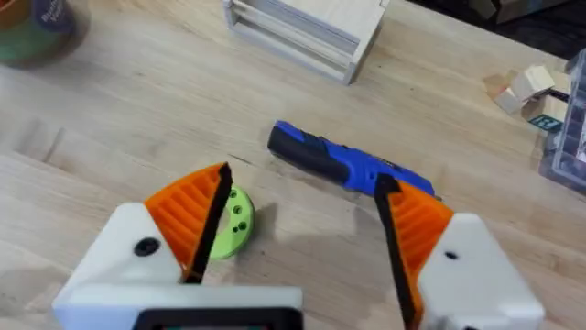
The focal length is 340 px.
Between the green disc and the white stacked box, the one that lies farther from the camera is the white stacked box.
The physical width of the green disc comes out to 3.1 centimeters.
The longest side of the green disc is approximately 7.2 centimeters.
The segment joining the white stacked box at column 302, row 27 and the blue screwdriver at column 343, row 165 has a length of 19.3 centimeters.
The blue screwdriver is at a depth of 36.9 centimeters.
